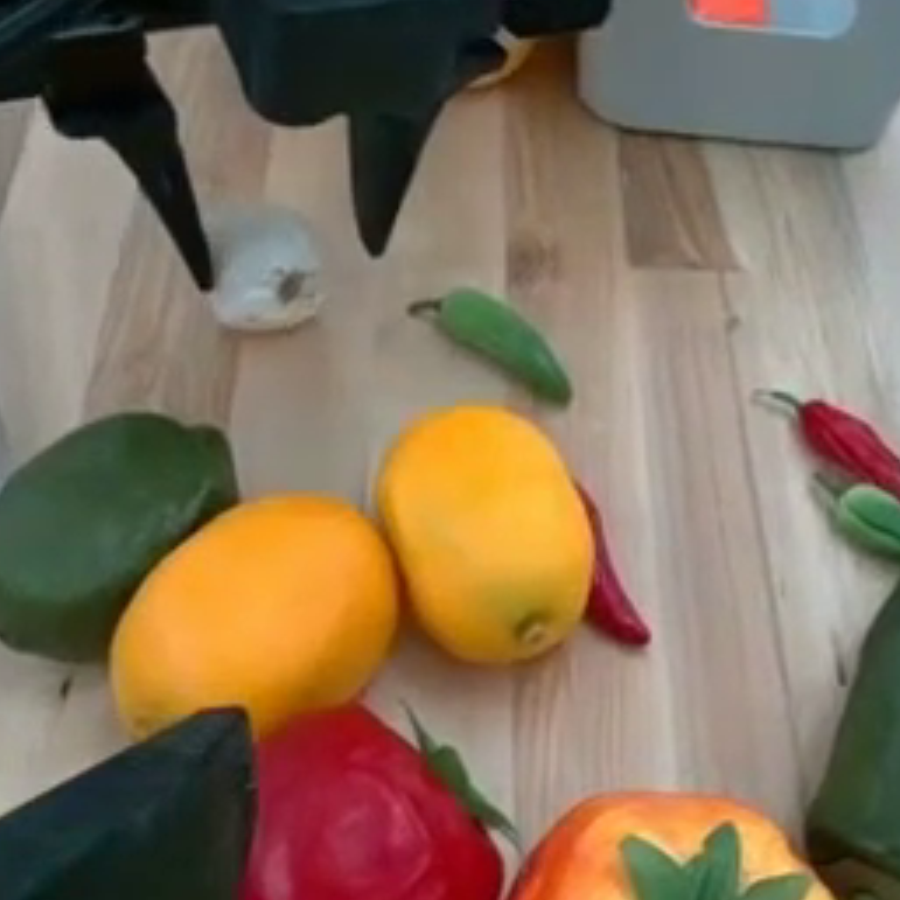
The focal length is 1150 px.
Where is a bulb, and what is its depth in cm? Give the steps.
Location: (267, 271)
Edges: (264, 208), (264, 330)
Span in pixels = 330 - 208 = 122 px
True span ~ 3.8 cm
Distance = focal length * true span / span in pixels = 1150 * 3.8 / 122 = 35.8 cm
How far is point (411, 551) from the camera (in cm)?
29.2
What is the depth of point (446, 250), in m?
0.407
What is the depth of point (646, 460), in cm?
36.2
